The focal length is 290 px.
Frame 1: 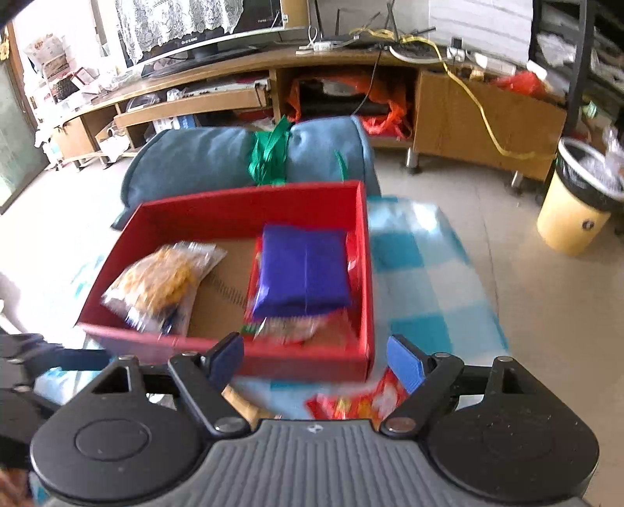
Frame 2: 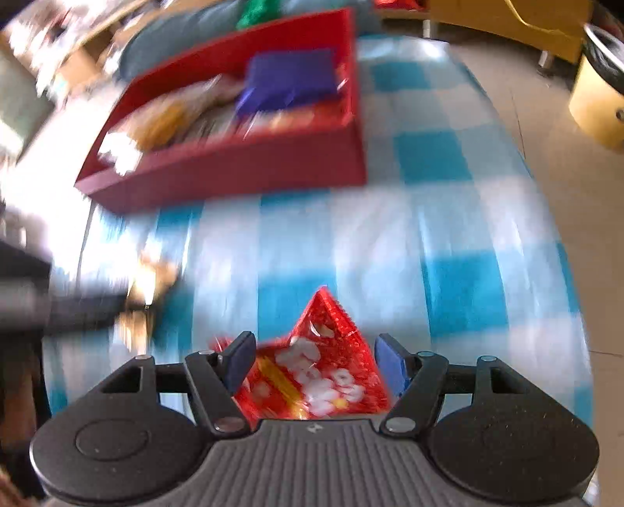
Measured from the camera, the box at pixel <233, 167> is 18.3 centimetres away.
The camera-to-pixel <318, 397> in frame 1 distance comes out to 22.0 centimetres.
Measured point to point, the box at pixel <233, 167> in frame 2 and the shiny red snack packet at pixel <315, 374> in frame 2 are 14.1 centimetres apart.
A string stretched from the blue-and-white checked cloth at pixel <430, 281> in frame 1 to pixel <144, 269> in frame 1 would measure 28.1 centimetres.
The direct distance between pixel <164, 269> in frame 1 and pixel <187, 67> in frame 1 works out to 93.3 centimetres.
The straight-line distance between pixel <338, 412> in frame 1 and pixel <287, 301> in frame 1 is 8.9 centimetres.
